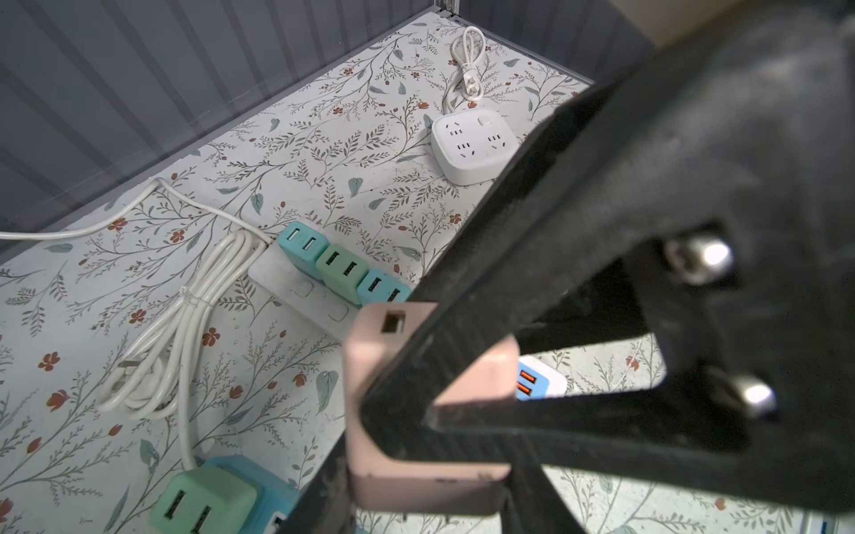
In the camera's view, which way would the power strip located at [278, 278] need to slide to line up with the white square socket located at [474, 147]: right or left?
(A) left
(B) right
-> (B)
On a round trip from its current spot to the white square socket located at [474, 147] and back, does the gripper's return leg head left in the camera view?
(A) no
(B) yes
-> (B)
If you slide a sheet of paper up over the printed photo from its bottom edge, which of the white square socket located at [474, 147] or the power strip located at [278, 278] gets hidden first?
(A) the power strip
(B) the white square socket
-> (A)
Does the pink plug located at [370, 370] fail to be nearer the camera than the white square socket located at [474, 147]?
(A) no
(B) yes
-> (A)
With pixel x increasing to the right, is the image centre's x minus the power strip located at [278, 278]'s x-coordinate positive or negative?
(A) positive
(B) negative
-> (A)
